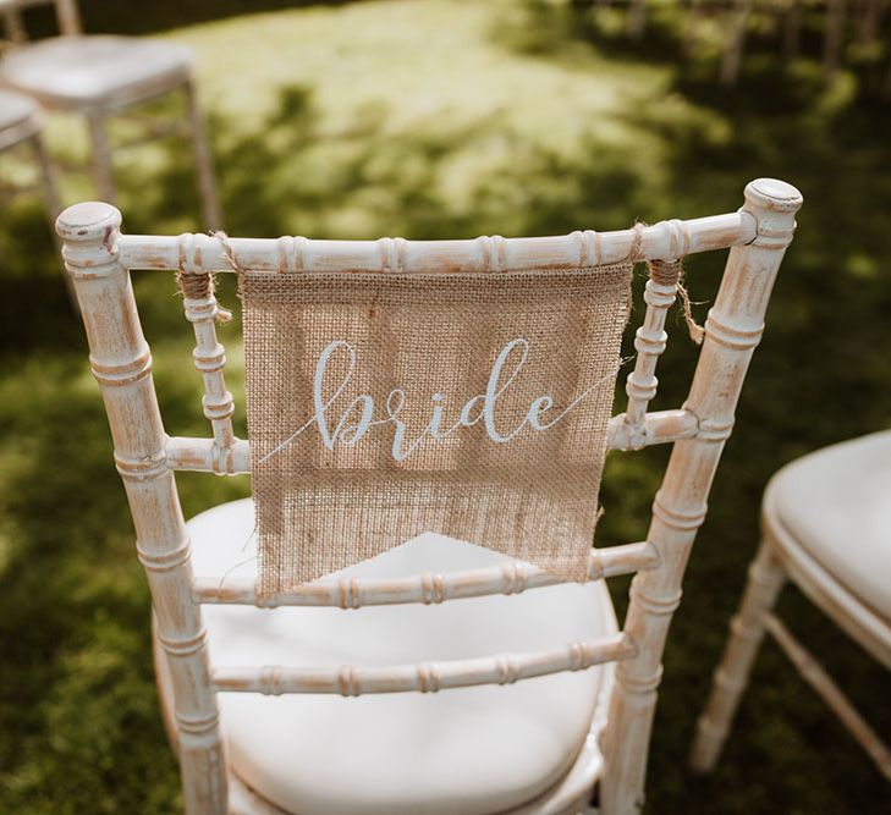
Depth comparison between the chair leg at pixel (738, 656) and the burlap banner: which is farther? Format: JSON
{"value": "chair leg"}
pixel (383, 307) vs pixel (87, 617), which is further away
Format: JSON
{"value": "pixel (87, 617)"}
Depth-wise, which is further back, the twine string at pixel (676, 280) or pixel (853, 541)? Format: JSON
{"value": "pixel (853, 541)"}
